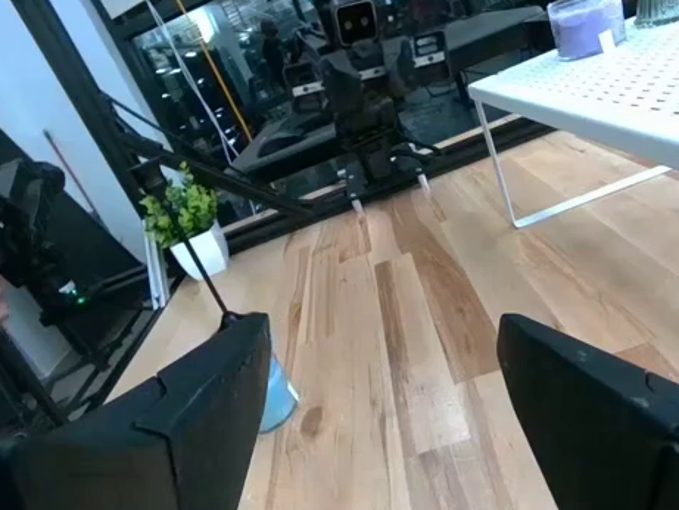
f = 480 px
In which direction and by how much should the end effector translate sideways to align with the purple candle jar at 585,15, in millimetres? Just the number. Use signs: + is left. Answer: -167
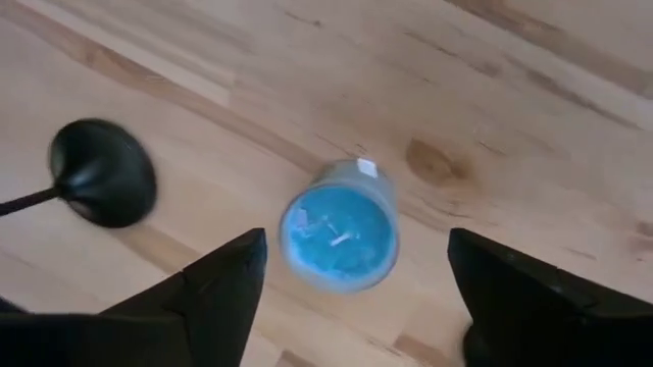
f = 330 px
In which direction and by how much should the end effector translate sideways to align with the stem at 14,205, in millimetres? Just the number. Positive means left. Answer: +171
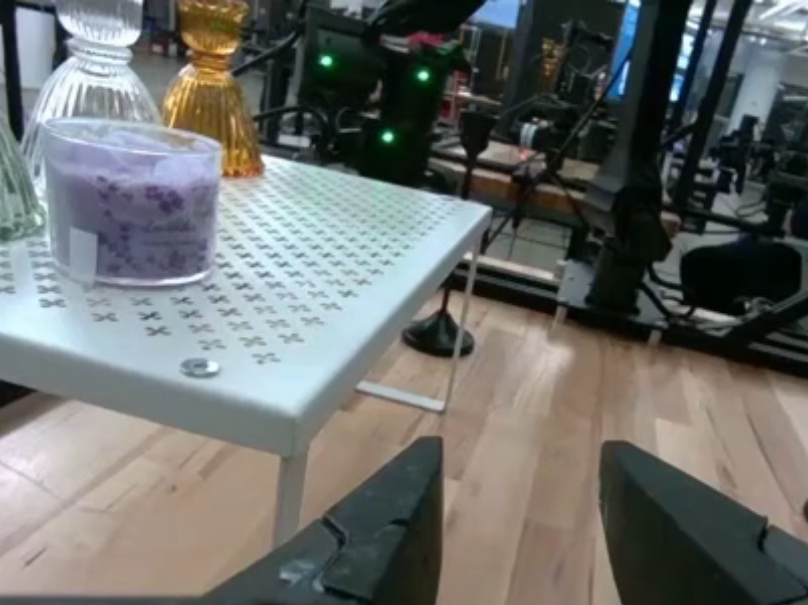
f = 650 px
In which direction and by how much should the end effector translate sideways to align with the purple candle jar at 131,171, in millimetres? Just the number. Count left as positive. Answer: +119
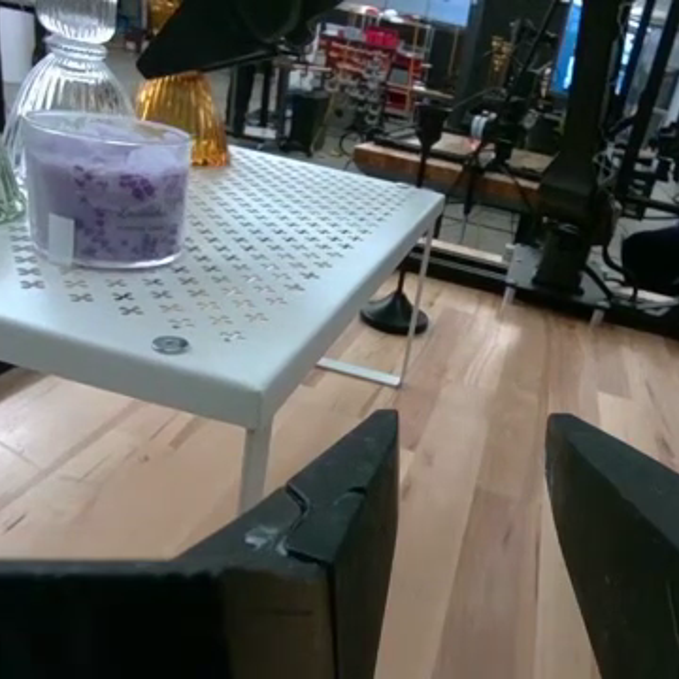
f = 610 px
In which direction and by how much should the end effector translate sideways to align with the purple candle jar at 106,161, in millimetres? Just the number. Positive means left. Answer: +119
